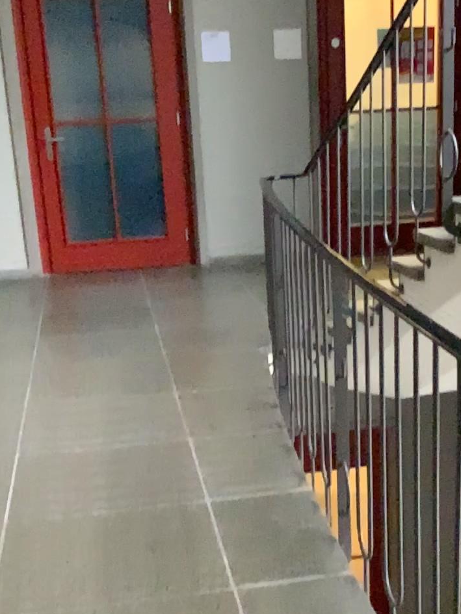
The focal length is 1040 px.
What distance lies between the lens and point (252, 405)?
185 inches

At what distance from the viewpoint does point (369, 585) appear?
2912 millimetres

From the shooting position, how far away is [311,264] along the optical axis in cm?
338

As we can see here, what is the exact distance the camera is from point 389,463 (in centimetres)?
263

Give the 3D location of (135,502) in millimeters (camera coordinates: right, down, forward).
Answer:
(-337, 694, 3674)

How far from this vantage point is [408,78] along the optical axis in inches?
169

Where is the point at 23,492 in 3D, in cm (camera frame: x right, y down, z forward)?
(-76, 68, 382)

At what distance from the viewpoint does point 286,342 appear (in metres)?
3.52

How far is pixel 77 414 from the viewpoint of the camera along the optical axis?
469 centimetres

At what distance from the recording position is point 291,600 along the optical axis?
291 centimetres

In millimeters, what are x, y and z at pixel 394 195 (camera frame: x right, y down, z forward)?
(690, -469, 4400)

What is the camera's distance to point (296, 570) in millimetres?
3088
